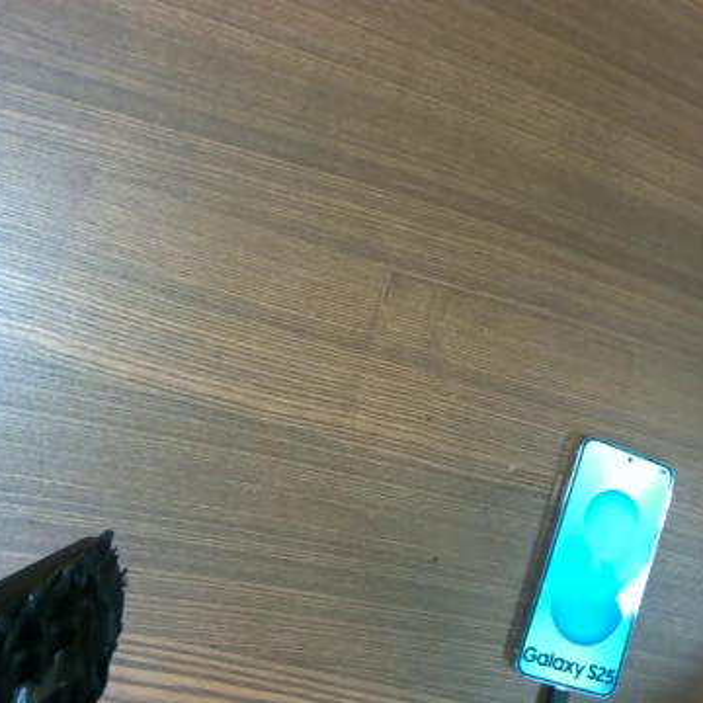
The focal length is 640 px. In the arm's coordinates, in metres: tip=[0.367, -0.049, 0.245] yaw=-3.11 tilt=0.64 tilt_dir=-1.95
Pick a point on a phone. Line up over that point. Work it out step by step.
Phone: at (616, 496)
Going straight down, the gripper lands at: (286, 471)
Offset right in the picture ≈ 0.200 m
Offset up in the picture ≈ -0.016 m
Picture right, in the arm's axes = (cos(yaw), sin(yaw)) = (cos(-3.11), sin(-3.11)) = (-1.000, -0.032)
Picture up, in the arm's axes = (-sin(yaw), cos(yaw)) = (0.032, -1.000)
Move = offset right * picture right + offset up * picture up = 0.200 * (-1.000, -0.032) + (-0.016) * (0.032, -1.000) = (-0.201, 0.010) m
Target = tip + move = (0.367, -0.049) + (-0.201, 0.010) = (0.166, -0.039) m
Length of the move = sqrt((-0.201)^2 + 0.010^2) = 0.201 m
Lined up to begin with (within 0.02 m)? 0.201 >= 0.02, so no
